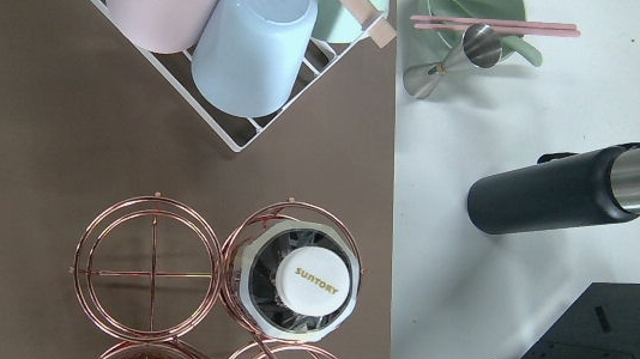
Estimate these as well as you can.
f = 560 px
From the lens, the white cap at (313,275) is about 11in away.
